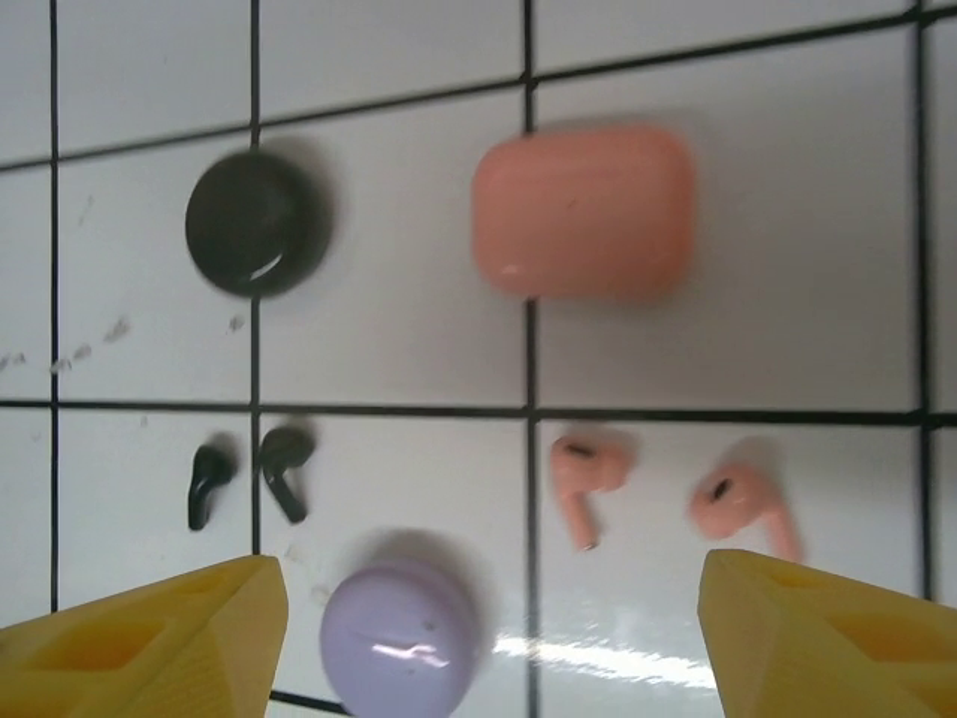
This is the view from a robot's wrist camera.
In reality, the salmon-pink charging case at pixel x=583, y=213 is 6 cm wide.
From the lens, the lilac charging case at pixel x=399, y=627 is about 17 cm away.
